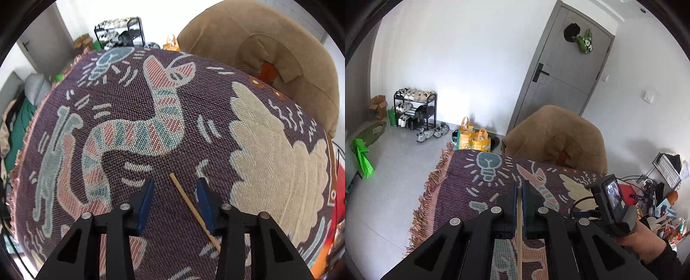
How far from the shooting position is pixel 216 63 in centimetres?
19.8

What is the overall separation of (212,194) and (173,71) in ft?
0.60

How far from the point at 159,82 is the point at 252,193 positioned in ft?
0.63

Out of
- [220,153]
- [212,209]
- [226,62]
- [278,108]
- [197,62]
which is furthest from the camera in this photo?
[226,62]

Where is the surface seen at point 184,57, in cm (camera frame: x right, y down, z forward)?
(1.7, -16.6, 20.1)

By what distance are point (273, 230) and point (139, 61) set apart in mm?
281

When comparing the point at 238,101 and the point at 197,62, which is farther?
the point at 197,62

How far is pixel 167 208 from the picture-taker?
0.410 feet

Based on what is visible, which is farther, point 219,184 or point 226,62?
point 226,62

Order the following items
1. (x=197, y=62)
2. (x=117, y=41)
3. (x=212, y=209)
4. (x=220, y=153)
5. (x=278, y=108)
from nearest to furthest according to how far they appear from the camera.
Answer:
(x=212, y=209) < (x=220, y=153) < (x=278, y=108) < (x=197, y=62) < (x=117, y=41)

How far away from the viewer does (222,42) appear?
0.835 feet

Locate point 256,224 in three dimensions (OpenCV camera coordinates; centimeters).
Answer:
(5.1, 4.8, 6.1)

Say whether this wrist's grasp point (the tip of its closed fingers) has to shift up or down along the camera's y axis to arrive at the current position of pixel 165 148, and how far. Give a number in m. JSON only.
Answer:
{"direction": "up", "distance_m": 0.037}

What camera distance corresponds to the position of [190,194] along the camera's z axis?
0.425 feet

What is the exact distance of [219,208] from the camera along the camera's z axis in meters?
0.08

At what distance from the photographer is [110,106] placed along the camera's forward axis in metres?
0.17

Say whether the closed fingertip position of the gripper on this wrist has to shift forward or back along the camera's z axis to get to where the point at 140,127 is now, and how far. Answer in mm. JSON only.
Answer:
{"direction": "forward", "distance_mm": 23}

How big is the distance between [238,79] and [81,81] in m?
0.29

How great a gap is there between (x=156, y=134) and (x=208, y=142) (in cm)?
5.9

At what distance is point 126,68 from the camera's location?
0.629 feet

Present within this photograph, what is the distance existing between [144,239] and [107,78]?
247 mm

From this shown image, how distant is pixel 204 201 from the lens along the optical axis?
0.291 ft

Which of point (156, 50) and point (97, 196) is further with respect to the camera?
point (156, 50)

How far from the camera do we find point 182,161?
5.52 inches

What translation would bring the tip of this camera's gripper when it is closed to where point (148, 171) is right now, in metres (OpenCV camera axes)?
(-0.029, -0.012, 0.009)

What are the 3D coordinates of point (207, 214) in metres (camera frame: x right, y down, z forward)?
(0.022, 0.044, 0.079)

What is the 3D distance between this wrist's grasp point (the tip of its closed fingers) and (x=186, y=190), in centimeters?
1.4
